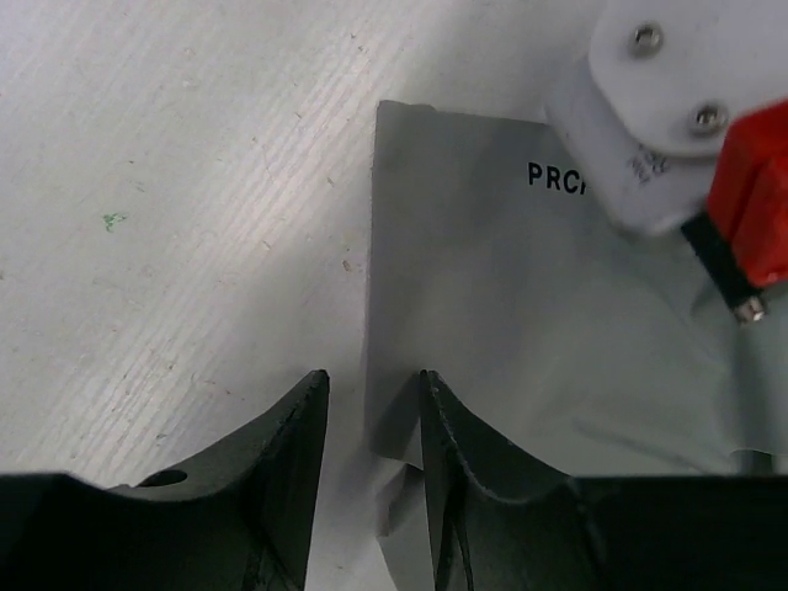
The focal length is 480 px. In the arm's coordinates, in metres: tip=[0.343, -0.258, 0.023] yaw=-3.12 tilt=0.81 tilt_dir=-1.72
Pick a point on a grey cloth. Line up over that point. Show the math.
Grey cloth: pixel (592, 341)
Spot straight below the gripper: (370, 371)
Gap right in the picture ≈ 0.080 m
Gap up in the picture ≈ 0.009 m
Picture right, in the arm's axes = (cos(yaw), sin(yaw)) = (cos(-3.12), sin(-3.12)) = (-1.000, -0.022)
Picture up, in the arm's axes = (-sin(yaw), cos(yaw)) = (0.022, -1.000)
Move = gap right × picture right + gap up × picture up = 0.080 × (-1.000, -0.022) + 0.009 × (0.022, -1.000) = (-0.080, -0.011) m
Goal = tip + move = (0.343, -0.258) + (-0.080, -0.011) = (0.263, -0.269) m
Distance to move = √((-0.080)² + (-0.011)²) = 0.081 m
Lined up before the move (within 0.02 m)? 0.081 ≥ 0.02, so no
